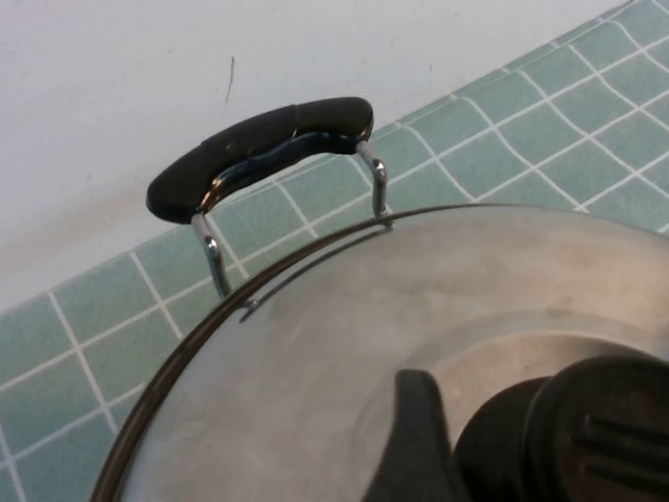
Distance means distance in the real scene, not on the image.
Question: Length of the straight line joining the point at [163, 100] and the point at [550, 70]?
Answer: 321 millimeters.

Question: How far does the point at [67, 481] lie from the point of view of this shot?
Answer: 318 millimeters.

Question: Which is farther out, the point at [163, 100] or the point at [264, 264]?
Answer: The point at [264, 264].

Question: Can you see whether the point at [67, 133] or the point at [550, 70] is farther from the camera?
Answer: The point at [550, 70].

Question: Are the camera and the point at [185, 317] more than 270 millimeters apart?
Answer: Yes.

Question: How far off is the point at [188, 301] from whoever took this picture?
Answer: 385 millimeters.

